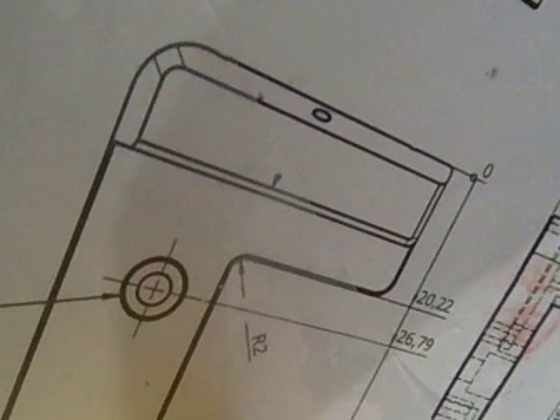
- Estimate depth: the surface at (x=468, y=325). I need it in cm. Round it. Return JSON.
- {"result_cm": 10}
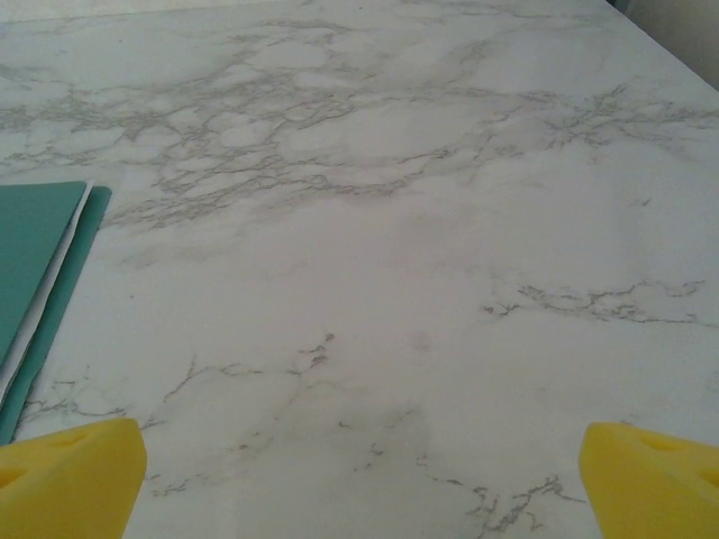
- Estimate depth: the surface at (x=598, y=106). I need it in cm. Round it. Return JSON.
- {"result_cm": 27}
